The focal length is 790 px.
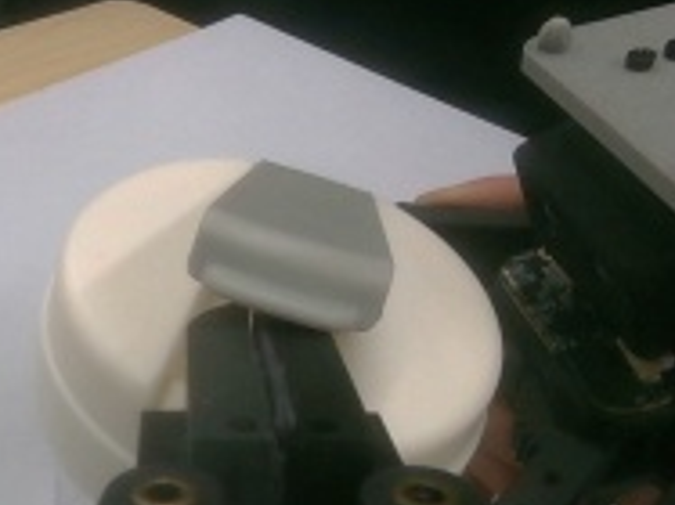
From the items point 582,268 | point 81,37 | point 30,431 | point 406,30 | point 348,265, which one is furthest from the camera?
point 406,30

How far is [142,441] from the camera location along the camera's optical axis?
85mm

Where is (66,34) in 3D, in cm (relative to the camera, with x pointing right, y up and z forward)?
(-18.5, 15.1, 52.6)

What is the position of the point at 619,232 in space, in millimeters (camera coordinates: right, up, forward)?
(44, 3, 140)

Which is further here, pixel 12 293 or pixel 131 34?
pixel 131 34

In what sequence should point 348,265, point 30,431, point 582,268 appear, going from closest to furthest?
1. point 348,265
2. point 582,268
3. point 30,431

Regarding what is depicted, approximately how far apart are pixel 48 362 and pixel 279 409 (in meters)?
0.06

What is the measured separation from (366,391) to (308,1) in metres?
0.78

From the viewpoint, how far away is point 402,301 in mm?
128

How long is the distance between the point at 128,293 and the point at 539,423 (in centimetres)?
8.8

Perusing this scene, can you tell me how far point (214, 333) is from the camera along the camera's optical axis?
9.9 centimetres

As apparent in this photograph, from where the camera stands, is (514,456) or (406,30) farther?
(406,30)

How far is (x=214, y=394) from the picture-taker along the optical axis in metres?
0.09

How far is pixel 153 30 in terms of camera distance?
567 millimetres

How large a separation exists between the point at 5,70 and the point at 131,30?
0.12m

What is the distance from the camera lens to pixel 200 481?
0.233 feet

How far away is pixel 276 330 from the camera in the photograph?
0.10m

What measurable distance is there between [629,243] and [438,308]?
3.3 cm

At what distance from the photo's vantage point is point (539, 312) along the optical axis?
173 mm

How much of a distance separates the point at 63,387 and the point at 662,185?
9.4 cm

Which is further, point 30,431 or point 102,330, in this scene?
point 30,431

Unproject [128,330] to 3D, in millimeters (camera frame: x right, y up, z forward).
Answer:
(-29, -11, 106)

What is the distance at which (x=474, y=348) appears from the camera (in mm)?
129
